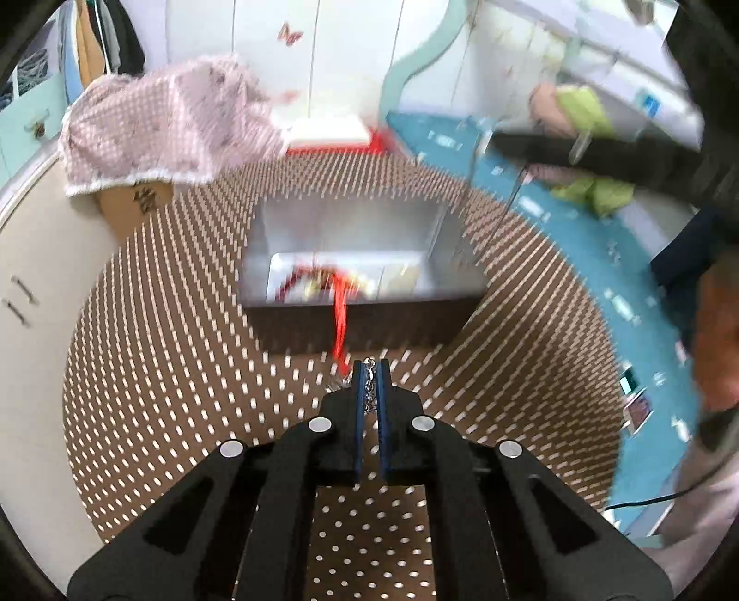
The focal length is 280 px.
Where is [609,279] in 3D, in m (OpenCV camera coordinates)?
(0.858, -0.065, 0.739)

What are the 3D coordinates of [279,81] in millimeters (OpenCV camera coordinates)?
(-452, -1078, 1058)

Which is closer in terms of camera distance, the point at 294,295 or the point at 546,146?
the point at 546,146

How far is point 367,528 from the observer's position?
0.128 meters

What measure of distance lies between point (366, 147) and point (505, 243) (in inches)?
42.90

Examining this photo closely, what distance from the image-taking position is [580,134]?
0.215 ft

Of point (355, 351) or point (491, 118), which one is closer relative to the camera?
point (355, 351)

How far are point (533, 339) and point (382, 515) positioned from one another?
0.189 meters

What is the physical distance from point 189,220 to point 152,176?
2.180 ft

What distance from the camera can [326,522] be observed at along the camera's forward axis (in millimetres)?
128

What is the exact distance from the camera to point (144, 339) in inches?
7.07

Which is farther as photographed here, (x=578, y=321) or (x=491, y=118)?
(x=491, y=118)

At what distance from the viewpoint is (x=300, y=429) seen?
7.6 cm

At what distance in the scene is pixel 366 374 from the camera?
0.116 m

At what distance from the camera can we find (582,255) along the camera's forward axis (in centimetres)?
78.4

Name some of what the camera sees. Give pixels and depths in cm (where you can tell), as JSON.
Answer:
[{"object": "shiny metal tin", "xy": [430, 241], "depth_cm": 24.4}, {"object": "round brown polka-dot table", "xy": [185, 324], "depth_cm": 19.5}, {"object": "red cord", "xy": [341, 319]}, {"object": "silver chain", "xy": [370, 389]}]

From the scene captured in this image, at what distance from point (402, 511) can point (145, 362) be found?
217mm

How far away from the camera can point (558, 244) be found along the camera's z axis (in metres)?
0.794
